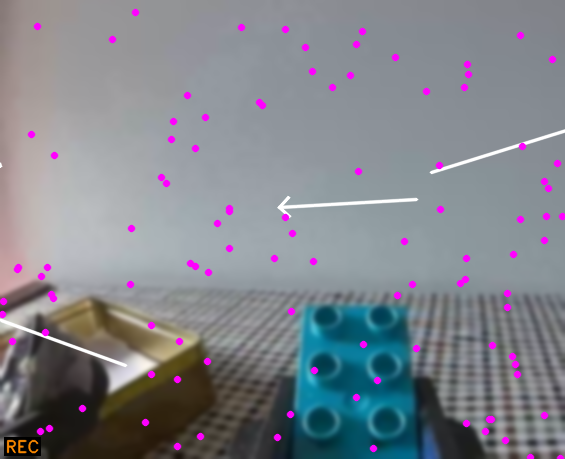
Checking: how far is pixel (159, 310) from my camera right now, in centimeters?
48.5 cm.
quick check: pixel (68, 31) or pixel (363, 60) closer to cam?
Pixel (363, 60).
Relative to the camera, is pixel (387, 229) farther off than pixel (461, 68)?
Yes.
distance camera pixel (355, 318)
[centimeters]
10.7 cm.
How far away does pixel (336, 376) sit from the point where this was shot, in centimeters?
9.4 cm.
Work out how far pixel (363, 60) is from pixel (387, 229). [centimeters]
19.7 cm.
